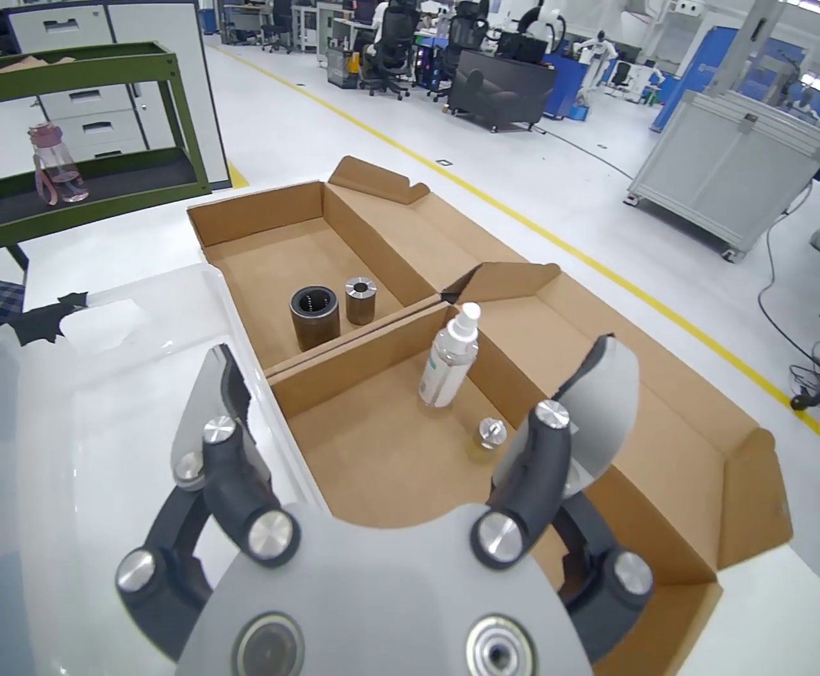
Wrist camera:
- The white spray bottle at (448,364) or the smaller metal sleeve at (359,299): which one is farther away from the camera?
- the smaller metal sleeve
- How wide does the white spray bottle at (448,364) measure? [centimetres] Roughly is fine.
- 4 centimetres
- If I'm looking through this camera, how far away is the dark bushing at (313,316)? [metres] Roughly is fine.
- 0.32 metres
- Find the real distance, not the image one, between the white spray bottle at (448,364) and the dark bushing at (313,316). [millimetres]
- 145 millimetres
